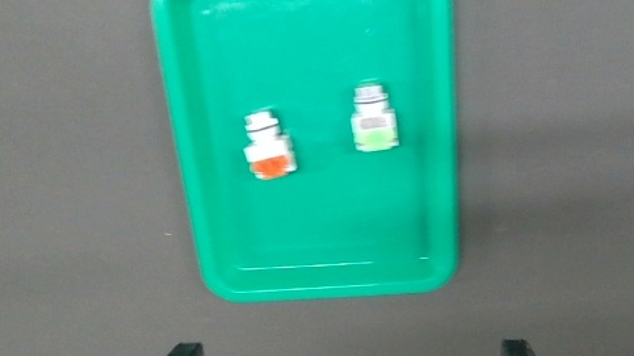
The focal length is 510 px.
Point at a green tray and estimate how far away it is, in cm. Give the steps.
Pixel: (282, 36)
Edge pixels: (175, 136), (454, 118)
Size in the image = sqrt((454 - 175)^2 + (136 - 118)^2) = 280 px
Physical size ≈ 26.4 cm
Distance from the camera = focal length * physical size / size in the image = 510 * 26.4 / 280 = 48.1 cm
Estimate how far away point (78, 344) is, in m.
0.585
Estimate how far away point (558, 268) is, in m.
0.561
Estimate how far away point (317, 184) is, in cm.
52.7
